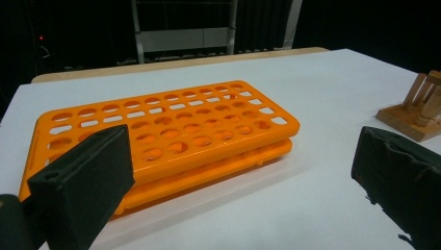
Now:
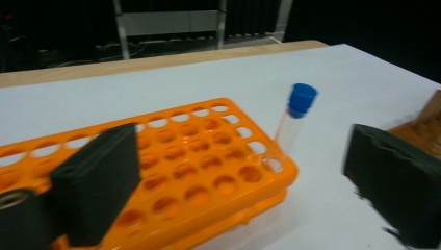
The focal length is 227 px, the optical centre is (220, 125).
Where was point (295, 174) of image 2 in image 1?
[298, 127]
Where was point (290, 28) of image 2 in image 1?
[297, 38]
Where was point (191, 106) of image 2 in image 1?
[214, 85]
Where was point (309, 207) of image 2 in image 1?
[311, 161]
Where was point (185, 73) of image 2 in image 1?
[204, 70]
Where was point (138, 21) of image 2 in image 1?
[155, 38]
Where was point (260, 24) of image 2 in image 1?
[268, 40]
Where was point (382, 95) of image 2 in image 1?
[378, 87]
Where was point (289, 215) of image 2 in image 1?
[294, 165]
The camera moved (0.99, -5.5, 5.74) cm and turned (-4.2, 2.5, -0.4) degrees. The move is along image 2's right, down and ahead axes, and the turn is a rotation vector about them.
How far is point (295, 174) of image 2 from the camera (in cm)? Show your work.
In image 1: (298, 127)
Lens distortion: small
With the camera's turn undone = (298, 127) rotated by (4.2, -2.5, 0.4) degrees = (287, 111)
Shift in y = 111 - 174 = -63 px
Pixels from centre = 111 - 125 = -14 px
Depth = (focal length * move down - pixels from centre * move ahead) / shift = (227 * (-5.5) - (-14) * 5.74) / (-63) = (-1248.5 - (-80.36)) / (-63) = -1168.14 / (-63) = 18.5 cm
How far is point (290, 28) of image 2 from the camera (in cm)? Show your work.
In image 1: (297, 38)
Lens distortion: small
With the camera's turn undone = (297, 38) rotated by (4.2, -2.5, 0.4) degrees = (289, 20)
Shift in y = 20 - 28 = -8 px, too small to triangulate
Depth ≈ 149.6 cm
